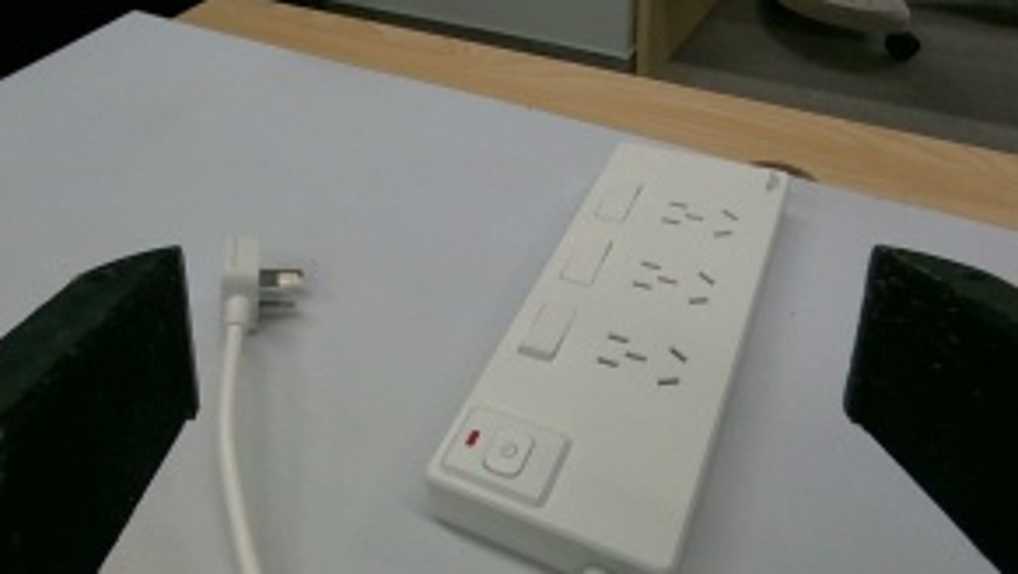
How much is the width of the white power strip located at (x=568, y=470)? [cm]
8cm wide.

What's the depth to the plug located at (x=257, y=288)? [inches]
About 13in.

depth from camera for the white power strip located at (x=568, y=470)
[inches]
10in, roughly.

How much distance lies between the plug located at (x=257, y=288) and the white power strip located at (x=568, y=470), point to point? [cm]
Around 16cm, point to point.

